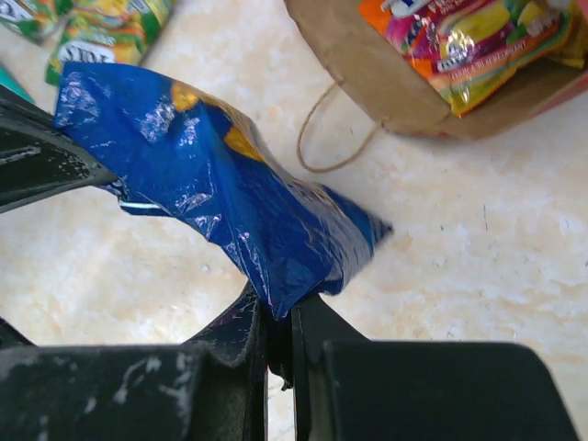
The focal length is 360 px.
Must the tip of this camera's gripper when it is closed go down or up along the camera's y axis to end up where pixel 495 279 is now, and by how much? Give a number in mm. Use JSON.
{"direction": "down", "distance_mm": 29}

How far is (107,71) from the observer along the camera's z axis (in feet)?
0.53

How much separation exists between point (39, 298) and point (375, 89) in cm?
43.6

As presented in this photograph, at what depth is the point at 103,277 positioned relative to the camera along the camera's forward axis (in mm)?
392

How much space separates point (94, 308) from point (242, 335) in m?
0.38

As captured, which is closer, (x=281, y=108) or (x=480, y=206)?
(x=480, y=206)

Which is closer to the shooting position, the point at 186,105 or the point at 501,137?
the point at 186,105

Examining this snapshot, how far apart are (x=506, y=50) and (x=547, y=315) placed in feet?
0.78

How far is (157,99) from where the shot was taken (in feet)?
0.50

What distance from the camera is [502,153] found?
13.23 inches

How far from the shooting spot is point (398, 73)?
37.4cm

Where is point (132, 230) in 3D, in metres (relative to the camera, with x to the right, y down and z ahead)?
(-0.179, 0.007, 0.398)

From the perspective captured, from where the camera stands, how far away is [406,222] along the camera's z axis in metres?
0.34

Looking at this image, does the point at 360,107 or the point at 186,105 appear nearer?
the point at 186,105

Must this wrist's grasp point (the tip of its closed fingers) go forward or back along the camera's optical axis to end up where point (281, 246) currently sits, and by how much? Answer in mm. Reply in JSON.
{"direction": "back", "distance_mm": 31}

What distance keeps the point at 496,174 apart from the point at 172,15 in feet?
1.42

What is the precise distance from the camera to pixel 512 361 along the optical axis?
0.03 metres

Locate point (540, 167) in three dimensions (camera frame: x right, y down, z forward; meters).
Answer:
(0.226, -0.051, 0.326)

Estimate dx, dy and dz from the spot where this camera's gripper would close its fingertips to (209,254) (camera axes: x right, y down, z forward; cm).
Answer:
(-8.4, 1.1, 22.4)

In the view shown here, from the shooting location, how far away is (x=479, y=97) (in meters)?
0.33

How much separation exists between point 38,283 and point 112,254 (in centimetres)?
9.9

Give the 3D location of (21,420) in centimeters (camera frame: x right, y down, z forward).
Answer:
(-2.2, 1.6, 2.9)

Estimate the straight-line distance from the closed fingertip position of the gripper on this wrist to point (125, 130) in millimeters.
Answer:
91

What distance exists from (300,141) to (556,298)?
0.894 feet

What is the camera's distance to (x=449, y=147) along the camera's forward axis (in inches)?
13.68

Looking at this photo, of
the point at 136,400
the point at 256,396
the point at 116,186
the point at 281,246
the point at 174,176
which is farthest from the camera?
the point at 116,186

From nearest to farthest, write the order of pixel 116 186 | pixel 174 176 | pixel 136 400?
1. pixel 136 400
2. pixel 174 176
3. pixel 116 186
